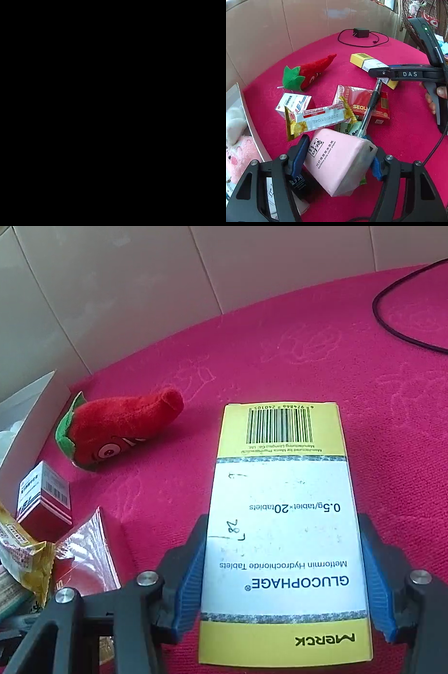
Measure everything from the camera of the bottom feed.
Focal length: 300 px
Operator: Which is further off, point column 276, row 294 or the yellow-and-white medicine box at column 285, row 526?
Robot: Point column 276, row 294
Operator: What distance separates point column 289, row 451 from the camera? No need to be exact.
Robot: 0.12 m
Operator: Which is the far one, point column 223, row 557 or point column 440, row 371?
Robot: Point column 440, row 371
Operator: When you look at this picture and think about how far things are from the camera, which would you say is nearer, point column 294, row 509 or point column 368, row 441?
Robot: Point column 294, row 509
Operator: Say the depth of point column 253, row 384. No need to be exact.
Robot: 0.21 m
Operator: Not the pixel distance, the real one: how far is the yellow-and-white medicine box at column 285, row 526 from point column 253, row 384? No need to be exact.
Robot: 0.14 m
Operator: So how far is point column 276, row 294 from point column 223, row 557? No need to be exact.
Robot: 0.31 m
